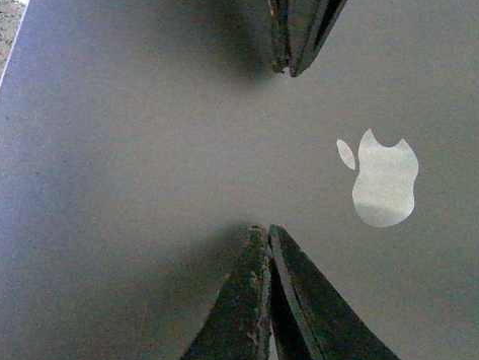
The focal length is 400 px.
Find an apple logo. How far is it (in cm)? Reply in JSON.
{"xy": [388, 170], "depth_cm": 13.7}
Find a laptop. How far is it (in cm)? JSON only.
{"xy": [145, 137], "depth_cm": 9.5}
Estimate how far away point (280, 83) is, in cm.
11.6
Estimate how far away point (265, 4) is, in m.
0.087
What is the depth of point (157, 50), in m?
0.100
